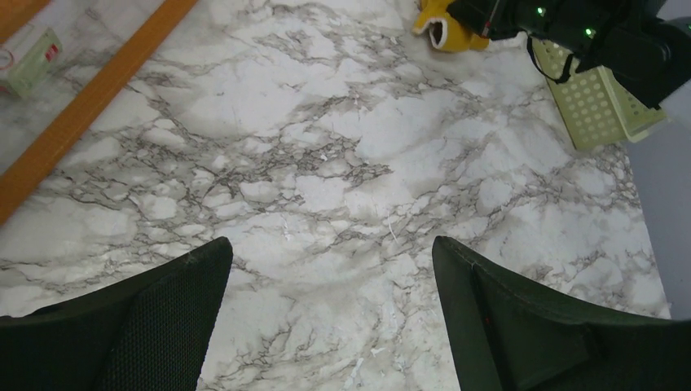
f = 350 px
[INFO] the small box @ column 32, row 49 separation from fingertips: 29 cm
